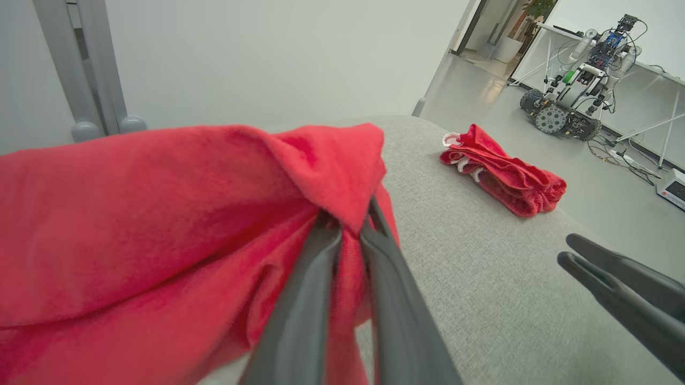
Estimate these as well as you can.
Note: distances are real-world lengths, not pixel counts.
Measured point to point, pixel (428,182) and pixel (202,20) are 18.4 in apart.
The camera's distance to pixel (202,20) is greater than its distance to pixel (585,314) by 7.9 in.
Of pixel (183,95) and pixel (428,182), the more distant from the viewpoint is pixel (183,95).
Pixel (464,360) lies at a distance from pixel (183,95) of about 23.3 in.
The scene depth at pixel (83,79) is 15.4 in.
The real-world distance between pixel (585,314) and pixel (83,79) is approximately 28.9 in.
